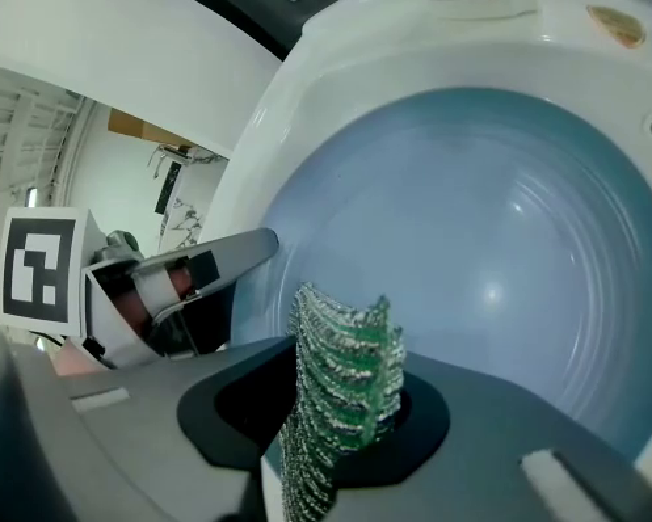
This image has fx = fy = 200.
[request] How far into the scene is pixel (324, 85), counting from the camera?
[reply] I'd estimate 158 millimeters.
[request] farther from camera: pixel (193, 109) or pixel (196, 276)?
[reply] The farther one is pixel (193, 109).
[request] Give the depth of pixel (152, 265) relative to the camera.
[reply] The depth is 87 millimeters.
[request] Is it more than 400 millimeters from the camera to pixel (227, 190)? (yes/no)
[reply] No
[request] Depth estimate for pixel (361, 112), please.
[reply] Somewhere near 178 millimeters.
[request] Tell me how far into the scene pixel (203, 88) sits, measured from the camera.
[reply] That's 251 millimeters.
